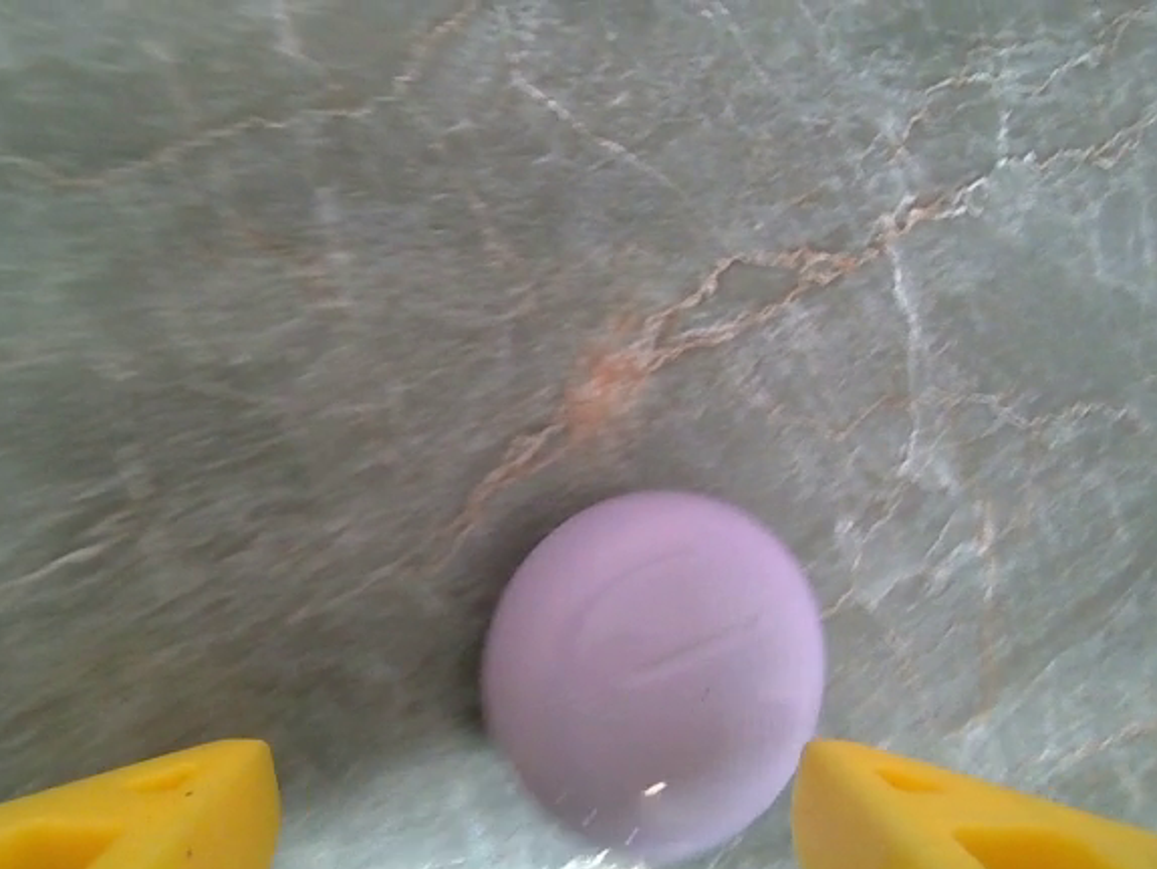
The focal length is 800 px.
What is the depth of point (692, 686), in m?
0.10
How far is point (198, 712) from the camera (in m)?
0.10
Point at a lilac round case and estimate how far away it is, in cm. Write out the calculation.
Pixel: (656, 654)
Edges: (558, 817), (755, 522)
Apparent size = sqrt((755 - 558)**2 + (817 - 522)**2) = 355 px
Physical size ~ 4.8 cm
Depth = focal length * physical size / apparent size = 800 * 4.8 / 355 = 10.8 cm
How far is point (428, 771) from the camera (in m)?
0.11
